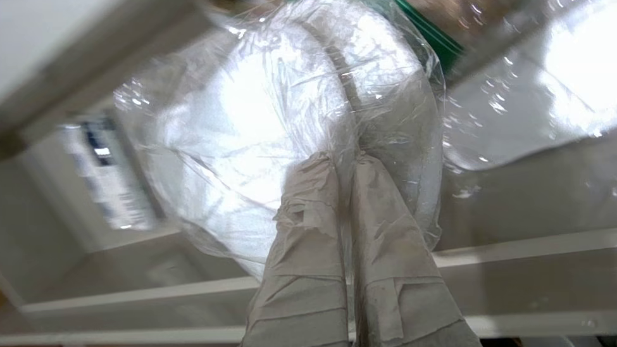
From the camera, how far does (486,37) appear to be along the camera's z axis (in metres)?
0.331

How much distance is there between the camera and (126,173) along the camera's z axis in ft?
2.011

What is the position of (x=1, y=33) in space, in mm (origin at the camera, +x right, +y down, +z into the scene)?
(-225, -103, 298)

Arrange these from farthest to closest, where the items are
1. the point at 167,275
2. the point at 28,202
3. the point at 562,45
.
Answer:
the point at 28,202 > the point at 167,275 > the point at 562,45

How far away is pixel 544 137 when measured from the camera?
34.0cm

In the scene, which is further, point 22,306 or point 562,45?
point 22,306

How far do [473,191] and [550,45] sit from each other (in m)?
0.137

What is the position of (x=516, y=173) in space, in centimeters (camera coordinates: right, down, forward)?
(18.4, 0.0, 36.2)

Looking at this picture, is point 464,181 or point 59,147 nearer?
point 464,181

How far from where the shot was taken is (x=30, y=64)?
0.306 metres

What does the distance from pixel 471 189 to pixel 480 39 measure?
13.3cm

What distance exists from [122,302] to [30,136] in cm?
36.1

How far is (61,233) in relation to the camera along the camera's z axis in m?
0.797

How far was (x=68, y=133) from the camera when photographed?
0.592m

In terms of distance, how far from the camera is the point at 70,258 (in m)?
0.787

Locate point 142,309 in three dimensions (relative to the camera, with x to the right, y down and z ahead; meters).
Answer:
(-0.203, 0.166, 0.487)

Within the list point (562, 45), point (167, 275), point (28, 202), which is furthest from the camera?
point (28, 202)

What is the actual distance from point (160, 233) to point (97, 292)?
0.441ft

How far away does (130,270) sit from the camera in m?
0.632

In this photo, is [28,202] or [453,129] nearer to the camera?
[453,129]

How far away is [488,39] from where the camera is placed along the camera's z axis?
0.331 m

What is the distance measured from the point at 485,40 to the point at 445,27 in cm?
3.5
